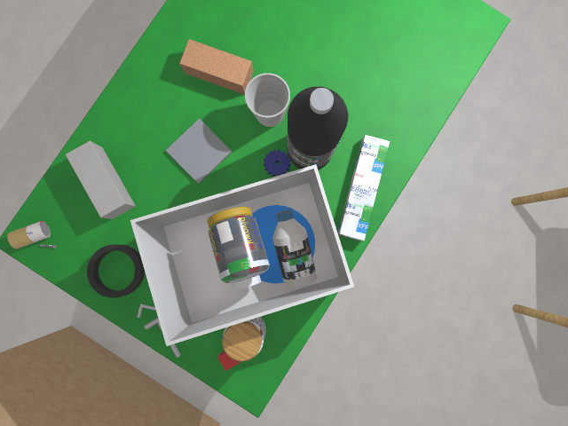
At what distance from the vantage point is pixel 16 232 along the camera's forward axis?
86.1cm

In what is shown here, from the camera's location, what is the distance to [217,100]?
2.966ft

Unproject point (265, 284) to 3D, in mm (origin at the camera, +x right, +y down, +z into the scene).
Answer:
(-35, 136, 877)

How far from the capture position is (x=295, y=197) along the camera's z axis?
88.7 cm

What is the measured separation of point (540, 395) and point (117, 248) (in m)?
1.522

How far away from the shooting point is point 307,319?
2.869 feet

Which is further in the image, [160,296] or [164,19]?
[164,19]

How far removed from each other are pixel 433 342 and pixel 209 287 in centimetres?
103.5

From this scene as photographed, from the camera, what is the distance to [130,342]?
5.290 feet

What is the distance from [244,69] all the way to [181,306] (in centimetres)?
44.7

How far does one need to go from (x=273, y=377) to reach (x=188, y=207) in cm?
37.1

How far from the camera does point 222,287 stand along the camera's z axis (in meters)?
0.877

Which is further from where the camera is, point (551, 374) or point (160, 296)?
point (551, 374)

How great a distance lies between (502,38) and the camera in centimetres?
167.4

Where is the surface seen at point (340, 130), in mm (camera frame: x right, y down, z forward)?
(80, -117, 653)

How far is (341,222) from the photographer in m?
0.873

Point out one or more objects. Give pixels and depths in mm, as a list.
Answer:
- battery (28, 234): 857 mm
- cup (268, 98): 893 mm
- bottle (315, 126): 627 mm
- block (100, 180): 837 mm
